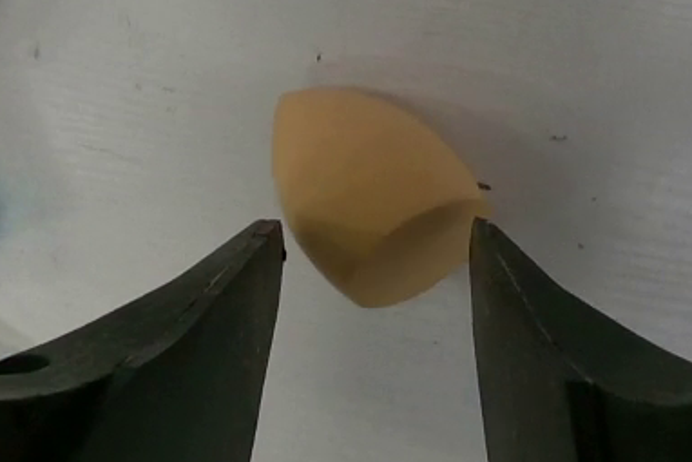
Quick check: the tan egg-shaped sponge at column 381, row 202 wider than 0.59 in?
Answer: yes
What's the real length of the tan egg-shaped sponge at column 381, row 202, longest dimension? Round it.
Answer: approximately 2 in
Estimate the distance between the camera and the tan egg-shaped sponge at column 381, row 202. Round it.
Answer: approximately 6 in
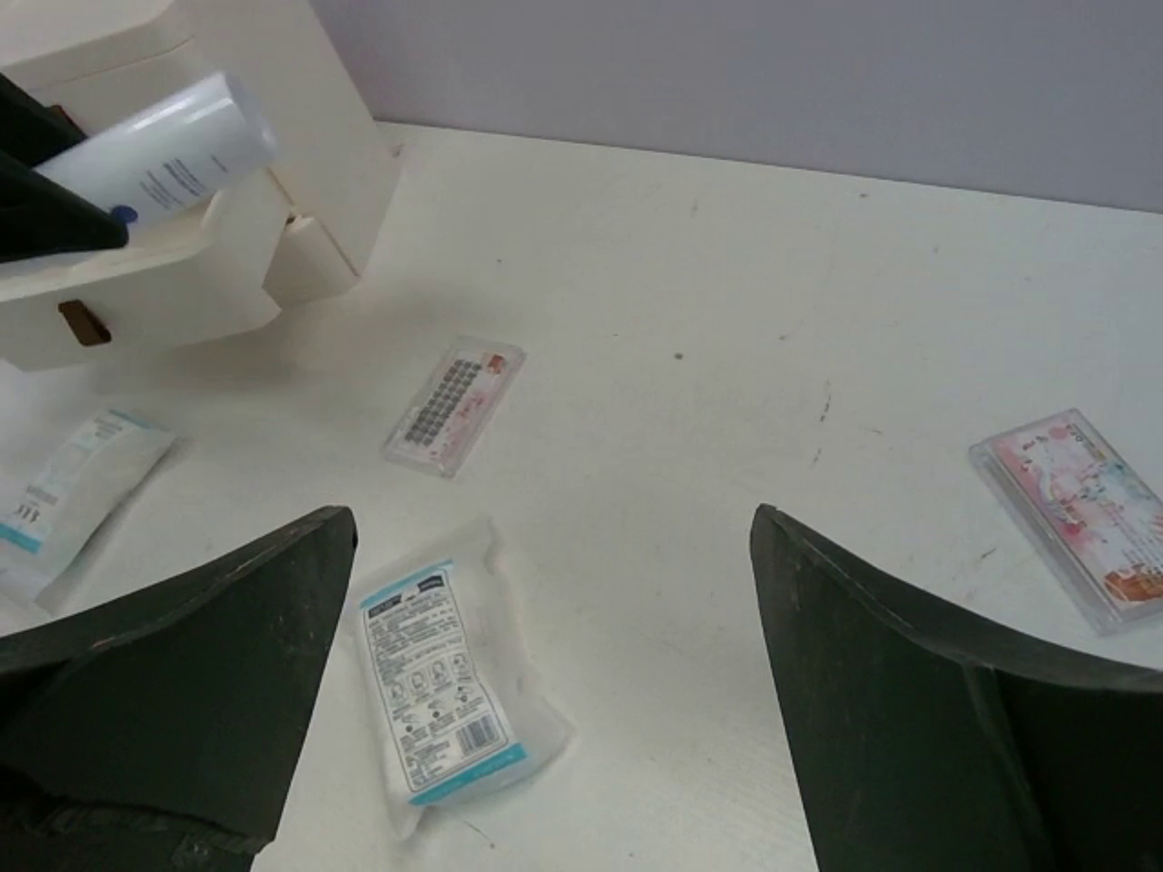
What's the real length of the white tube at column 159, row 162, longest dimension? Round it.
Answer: approximately 3 in
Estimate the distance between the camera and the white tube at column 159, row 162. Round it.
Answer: approximately 13 in
